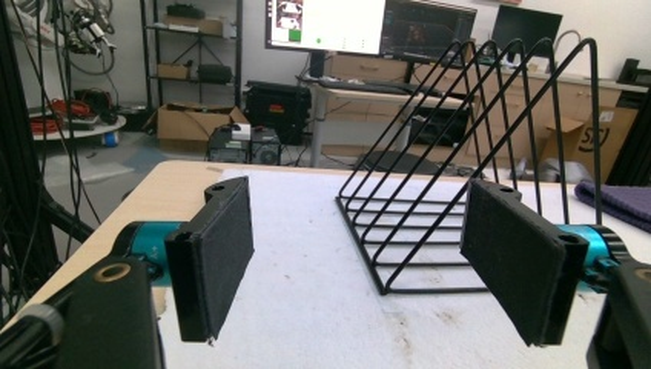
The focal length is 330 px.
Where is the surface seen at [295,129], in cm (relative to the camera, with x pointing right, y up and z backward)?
(-24.5, 45.1, -284.7)

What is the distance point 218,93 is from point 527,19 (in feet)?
9.48

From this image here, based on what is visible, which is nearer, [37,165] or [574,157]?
[37,165]

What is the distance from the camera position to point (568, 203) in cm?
45.7

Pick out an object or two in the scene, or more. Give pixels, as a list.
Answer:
- black wire rack (467, 176)

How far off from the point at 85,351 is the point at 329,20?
1808mm

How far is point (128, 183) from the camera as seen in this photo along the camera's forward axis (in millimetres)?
1833

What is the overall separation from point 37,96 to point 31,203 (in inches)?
67.64

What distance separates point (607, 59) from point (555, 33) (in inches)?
28.08

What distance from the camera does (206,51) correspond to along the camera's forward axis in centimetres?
297.8

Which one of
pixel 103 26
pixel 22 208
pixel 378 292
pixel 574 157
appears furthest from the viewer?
pixel 574 157

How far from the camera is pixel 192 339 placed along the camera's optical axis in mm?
72

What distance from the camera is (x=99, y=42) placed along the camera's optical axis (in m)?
2.34

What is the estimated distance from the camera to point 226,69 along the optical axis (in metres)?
2.85

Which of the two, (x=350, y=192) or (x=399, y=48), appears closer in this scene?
(x=350, y=192)

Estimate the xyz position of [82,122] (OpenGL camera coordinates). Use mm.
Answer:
(-1607, 402, -2189)

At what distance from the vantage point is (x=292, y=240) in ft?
0.94

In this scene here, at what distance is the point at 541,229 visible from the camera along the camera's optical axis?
0.07 metres
